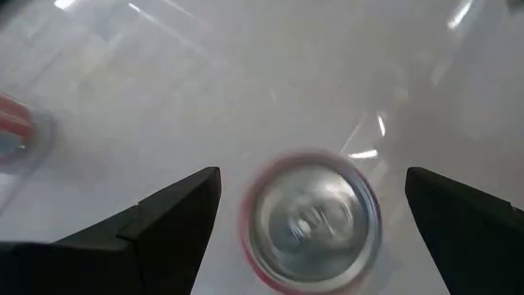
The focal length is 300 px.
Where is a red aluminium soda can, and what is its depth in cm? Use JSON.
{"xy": [10, 117], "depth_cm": 24.0}
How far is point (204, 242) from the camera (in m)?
0.092
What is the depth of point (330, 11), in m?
0.290
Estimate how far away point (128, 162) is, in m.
0.253
